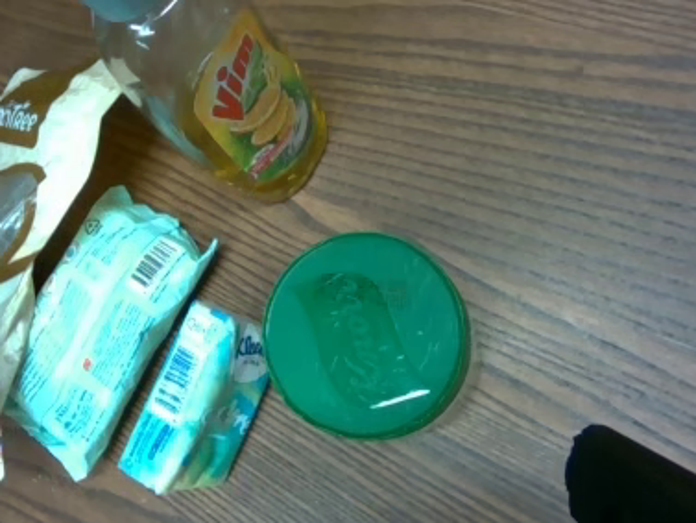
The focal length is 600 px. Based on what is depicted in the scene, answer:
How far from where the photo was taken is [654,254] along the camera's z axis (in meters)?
0.256

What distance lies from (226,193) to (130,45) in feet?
0.435

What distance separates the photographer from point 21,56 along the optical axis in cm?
37.1

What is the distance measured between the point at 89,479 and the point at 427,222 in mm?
209

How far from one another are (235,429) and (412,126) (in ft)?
0.541

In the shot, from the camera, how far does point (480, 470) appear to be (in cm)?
25.3

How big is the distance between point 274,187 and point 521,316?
0.124 m

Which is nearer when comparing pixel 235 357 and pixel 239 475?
pixel 235 357

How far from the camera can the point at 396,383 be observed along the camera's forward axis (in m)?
0.186

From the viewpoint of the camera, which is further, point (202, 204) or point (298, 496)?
point (202, 204)

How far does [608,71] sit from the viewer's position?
10.94 inches

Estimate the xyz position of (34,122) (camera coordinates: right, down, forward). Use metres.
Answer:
(-0.160, -0.071, 0.288)

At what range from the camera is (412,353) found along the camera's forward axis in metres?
0.187

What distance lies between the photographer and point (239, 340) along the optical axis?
0.244 metres

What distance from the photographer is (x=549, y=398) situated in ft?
0.830

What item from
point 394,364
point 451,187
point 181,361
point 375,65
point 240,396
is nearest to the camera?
point 394,364

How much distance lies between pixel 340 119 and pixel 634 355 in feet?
0.552

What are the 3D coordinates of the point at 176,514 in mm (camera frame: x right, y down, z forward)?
(-80, 118, 277)

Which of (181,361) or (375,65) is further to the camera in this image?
(375,65)

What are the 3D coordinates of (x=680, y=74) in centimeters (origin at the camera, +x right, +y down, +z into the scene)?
(14.2, -8.1, 27.0)

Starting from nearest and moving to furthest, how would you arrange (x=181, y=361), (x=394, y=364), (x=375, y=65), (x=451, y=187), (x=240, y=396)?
(x=394, y=364)
(x=181, y=361)
(x=240, y=396)
(x=451, y=187)
(x=375, y=65)

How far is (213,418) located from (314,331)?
78mm

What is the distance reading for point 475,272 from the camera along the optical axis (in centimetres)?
27.1
